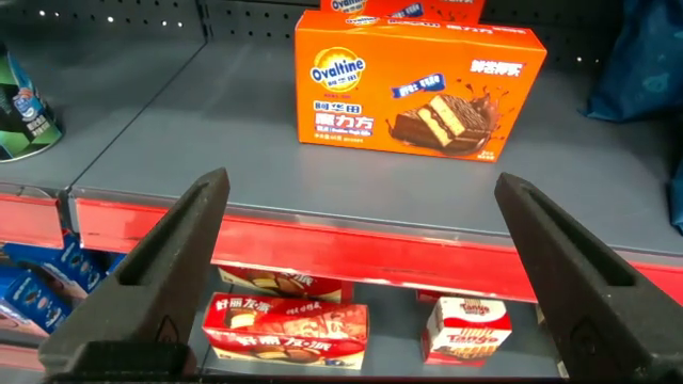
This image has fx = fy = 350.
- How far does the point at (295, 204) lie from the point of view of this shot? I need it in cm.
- 26.6 cm
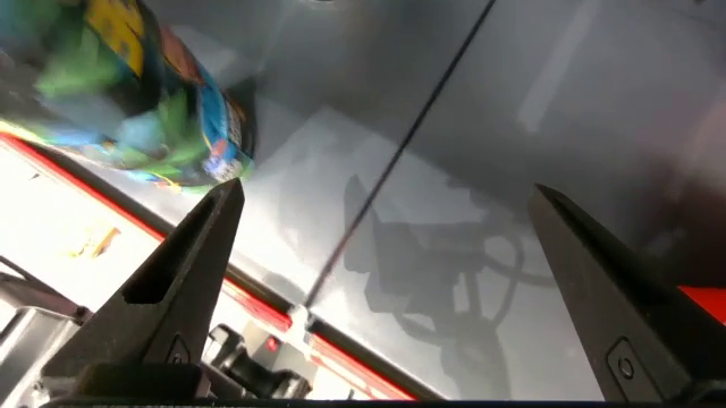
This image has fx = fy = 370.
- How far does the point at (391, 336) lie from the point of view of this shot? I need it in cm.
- 23.1 cm
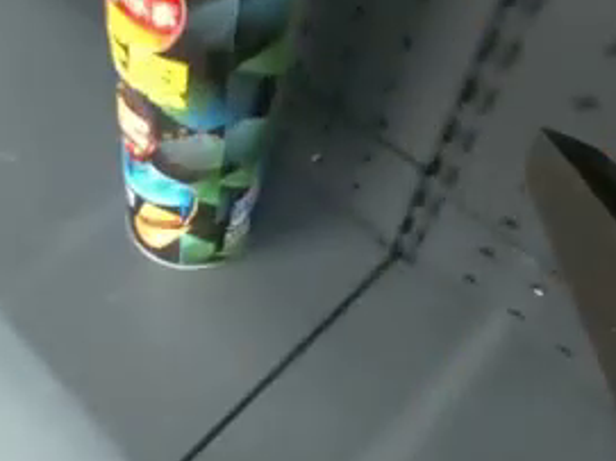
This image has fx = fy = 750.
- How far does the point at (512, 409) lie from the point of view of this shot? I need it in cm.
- 38.2 cm
